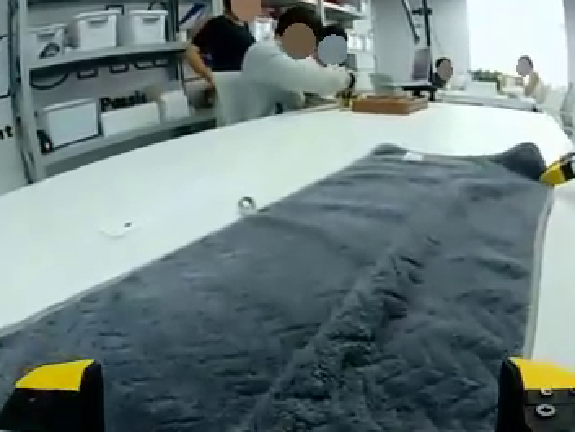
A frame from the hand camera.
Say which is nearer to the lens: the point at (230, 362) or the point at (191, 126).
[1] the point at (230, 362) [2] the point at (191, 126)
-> [1] the point at (230, 362)
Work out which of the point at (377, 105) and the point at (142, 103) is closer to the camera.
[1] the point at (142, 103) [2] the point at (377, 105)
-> [2] the point at (377, 105)
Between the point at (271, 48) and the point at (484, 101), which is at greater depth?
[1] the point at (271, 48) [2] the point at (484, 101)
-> [2] the point at (484, 101)
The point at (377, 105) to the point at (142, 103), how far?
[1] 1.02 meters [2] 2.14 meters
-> [2] 2.14 meters
